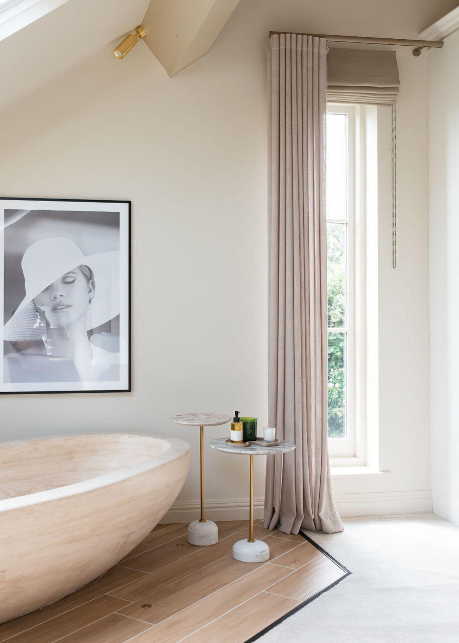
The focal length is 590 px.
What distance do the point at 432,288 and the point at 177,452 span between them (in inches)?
78.3

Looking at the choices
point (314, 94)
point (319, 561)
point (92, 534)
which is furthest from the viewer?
point (314, 94)

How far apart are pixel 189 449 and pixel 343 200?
1.98 m

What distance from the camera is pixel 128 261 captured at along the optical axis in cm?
338

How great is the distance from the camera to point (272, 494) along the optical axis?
3.36 metres

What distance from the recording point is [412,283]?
374 centimetres

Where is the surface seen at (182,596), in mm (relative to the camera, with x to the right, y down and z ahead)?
(-198, 1151, 2506)

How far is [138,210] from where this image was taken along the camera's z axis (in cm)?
341

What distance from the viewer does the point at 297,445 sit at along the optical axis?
131 inches

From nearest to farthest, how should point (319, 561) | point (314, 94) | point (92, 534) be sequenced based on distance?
point (92, 534), point (319, 561), point (314, 94)

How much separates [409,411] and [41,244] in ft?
7.95

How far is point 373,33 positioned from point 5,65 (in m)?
2.24

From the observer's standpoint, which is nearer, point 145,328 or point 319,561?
point 319,561

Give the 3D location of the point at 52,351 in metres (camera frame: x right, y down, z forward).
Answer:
(-0.98, 0.16, 3.27)

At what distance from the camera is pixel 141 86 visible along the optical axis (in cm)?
340

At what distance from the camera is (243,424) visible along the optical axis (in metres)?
3.01

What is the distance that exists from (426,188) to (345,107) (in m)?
0.74

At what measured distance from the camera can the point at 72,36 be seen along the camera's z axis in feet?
9.57

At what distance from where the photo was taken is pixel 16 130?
10.6 ft

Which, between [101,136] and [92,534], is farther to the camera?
[101,136]

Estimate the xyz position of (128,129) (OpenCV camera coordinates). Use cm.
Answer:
(-58, -111, 339)

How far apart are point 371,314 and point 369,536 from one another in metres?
1.32

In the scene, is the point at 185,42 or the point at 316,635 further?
the point at 185,42
